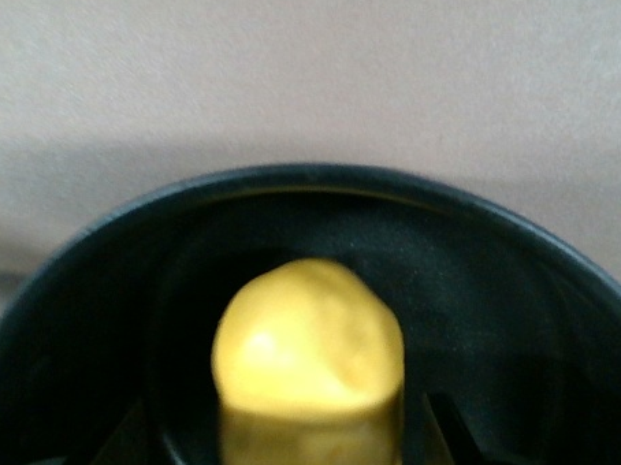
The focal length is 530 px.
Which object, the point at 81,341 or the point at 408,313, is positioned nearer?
the point at 81,341

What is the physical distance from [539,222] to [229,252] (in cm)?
10.4

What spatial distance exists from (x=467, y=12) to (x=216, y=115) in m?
0.088

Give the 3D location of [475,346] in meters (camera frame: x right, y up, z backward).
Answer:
(0.055, -0.038, -0.178)

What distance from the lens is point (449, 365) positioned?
0.590 ft

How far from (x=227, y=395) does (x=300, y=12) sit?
12.0 centimetres

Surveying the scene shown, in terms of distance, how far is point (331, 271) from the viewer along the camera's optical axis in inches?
5.68

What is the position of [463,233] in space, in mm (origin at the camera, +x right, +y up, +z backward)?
(49, 0, -170)

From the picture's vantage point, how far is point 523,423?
0.596ft

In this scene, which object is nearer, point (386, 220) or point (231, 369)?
point (231, 369)

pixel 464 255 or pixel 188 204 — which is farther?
pixel 464 255

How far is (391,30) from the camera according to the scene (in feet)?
0.547

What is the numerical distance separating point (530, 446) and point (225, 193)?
150mm

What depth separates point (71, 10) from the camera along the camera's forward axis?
181mm

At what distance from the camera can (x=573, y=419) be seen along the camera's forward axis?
17.2cm

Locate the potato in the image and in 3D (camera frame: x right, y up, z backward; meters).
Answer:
[309, 387], at (0.000, -0.039, -0.134)

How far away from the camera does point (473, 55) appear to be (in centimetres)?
16.4

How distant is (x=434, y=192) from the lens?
0.089 metres
